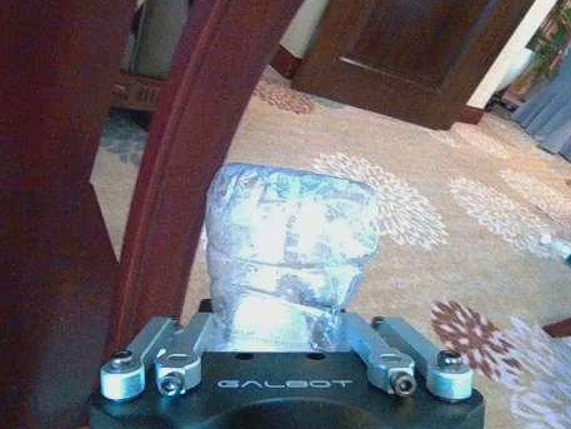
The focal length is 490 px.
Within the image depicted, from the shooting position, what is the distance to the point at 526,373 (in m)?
1.083

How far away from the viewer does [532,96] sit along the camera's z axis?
312.7 centimetres

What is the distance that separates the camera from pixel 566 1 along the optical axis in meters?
2.787

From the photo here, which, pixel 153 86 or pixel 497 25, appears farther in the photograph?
pixel 497 25

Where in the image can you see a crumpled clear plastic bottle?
(287, 245)

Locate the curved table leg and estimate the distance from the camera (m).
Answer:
(214,106), 0.400 m

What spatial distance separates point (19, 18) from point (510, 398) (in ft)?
3.480

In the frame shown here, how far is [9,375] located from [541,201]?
208.0cm

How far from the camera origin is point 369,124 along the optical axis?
6.459ft

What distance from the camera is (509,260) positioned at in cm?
149.9

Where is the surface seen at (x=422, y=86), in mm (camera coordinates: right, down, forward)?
(587, -549, 2128)

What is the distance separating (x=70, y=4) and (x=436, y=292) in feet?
3.185

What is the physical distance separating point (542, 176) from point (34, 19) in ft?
7.796

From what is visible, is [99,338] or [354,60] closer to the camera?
[99,338]

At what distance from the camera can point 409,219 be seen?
4.699 feet

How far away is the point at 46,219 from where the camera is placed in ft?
2.345

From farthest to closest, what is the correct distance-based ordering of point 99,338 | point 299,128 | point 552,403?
point 299,128, point 552,403, point 99,338

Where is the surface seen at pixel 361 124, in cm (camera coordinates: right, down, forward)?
(29.6, -35.4, 193.2)

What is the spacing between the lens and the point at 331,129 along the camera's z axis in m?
1.758
